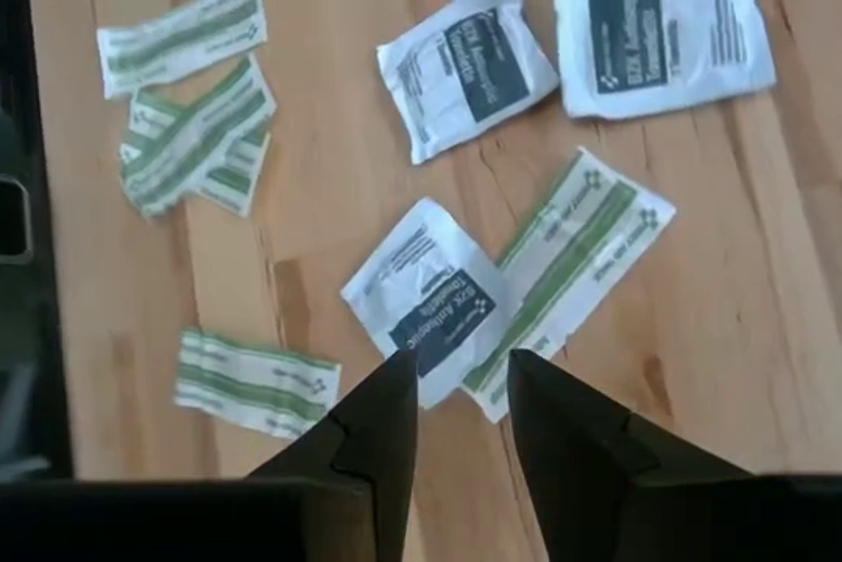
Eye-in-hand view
Tapping the green strip at (x=568, y=273) on its right edge sends it which way, toward the centre or away from the centre of the image?
(A) toward the centre
(B) away from the centre
Answer: A
If the white-and-blue packet at (x=428, y=305) were nudged slightly leftward in the image, would it get farther sideways from the green strip at (x=568, y=273)?
(A) yes
(B) no
Answer: A
